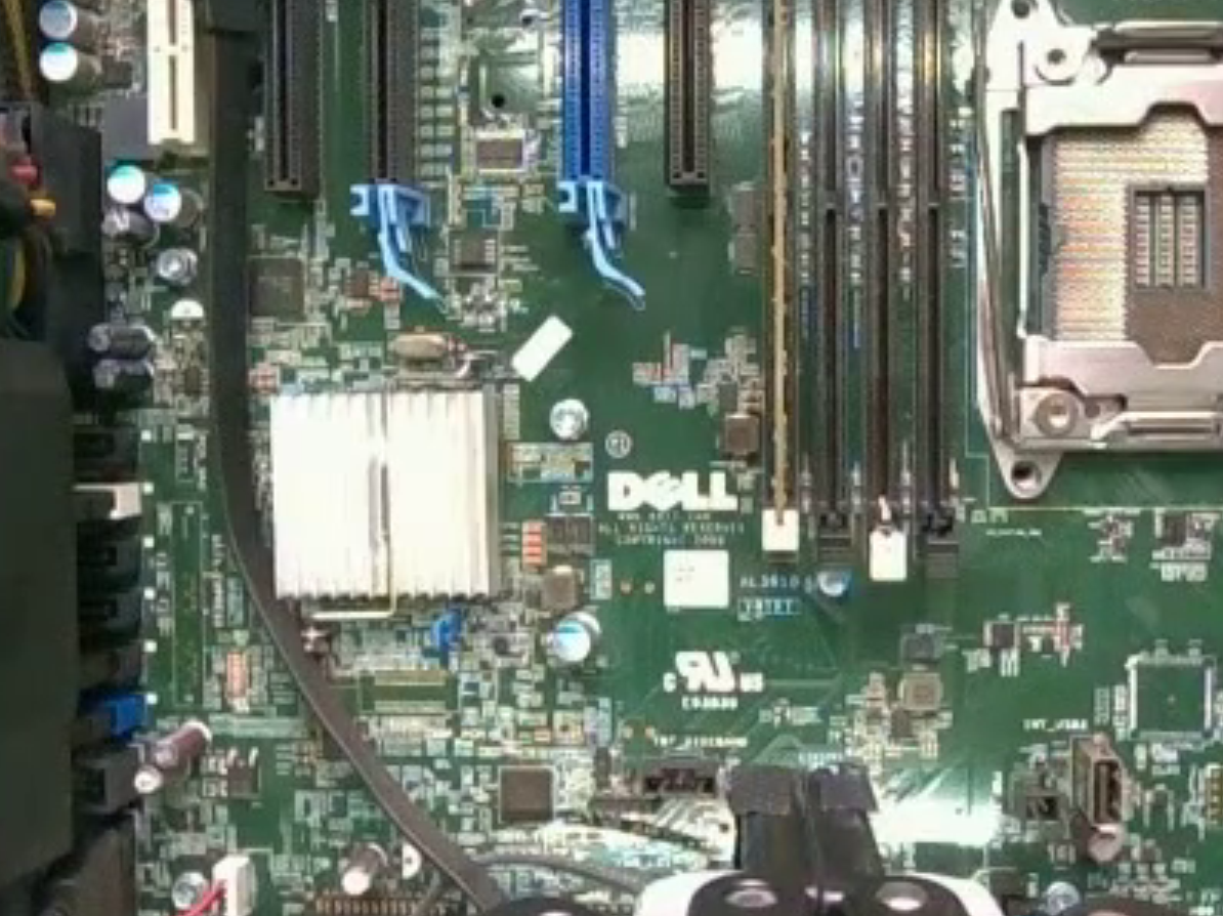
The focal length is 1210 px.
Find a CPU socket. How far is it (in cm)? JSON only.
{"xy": [1169, 216], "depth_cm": 24.2}
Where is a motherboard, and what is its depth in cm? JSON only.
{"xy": [883, 299], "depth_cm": 24.6}
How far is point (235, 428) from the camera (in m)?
0.249
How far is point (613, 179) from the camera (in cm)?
24.7
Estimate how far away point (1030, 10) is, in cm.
24.4
